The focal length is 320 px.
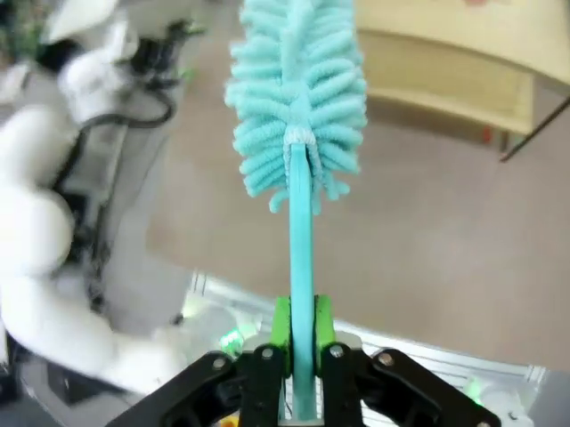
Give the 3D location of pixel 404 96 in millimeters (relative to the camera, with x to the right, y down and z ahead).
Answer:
(191, -194, 457)

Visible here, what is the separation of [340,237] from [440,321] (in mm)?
270

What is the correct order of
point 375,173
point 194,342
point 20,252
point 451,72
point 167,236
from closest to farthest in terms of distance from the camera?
point 20,252, point 451,72, point 375,173, point 194,342, point 167,236

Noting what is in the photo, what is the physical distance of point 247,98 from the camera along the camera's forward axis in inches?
5.23

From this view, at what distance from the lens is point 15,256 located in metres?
0.338

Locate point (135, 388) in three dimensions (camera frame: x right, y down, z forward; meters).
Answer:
(-0.266, 0.304, 0.484)

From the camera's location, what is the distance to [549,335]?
1.566 ft

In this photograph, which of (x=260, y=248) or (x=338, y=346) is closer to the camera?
(x=338, y=346)

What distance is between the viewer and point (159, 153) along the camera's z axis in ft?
6.189

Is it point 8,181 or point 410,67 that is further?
point 410,67

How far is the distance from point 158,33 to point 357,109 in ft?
1.971

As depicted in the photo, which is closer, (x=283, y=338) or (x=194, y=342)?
(x=283, y=338)

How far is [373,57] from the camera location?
0.476 m

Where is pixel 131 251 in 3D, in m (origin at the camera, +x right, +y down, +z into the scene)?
(-0.996, 0.206, 1.950)

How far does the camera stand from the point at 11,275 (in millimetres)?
349

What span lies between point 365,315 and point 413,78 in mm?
453

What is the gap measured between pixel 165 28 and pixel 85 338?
23.80 inches

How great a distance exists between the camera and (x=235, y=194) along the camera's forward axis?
0.729m

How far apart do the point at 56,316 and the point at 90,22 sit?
1326mm

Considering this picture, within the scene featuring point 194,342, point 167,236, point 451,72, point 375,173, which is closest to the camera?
point 451,72

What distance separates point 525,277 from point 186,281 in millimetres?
1665

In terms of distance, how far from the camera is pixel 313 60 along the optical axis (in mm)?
134

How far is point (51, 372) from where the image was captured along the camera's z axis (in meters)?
1.554
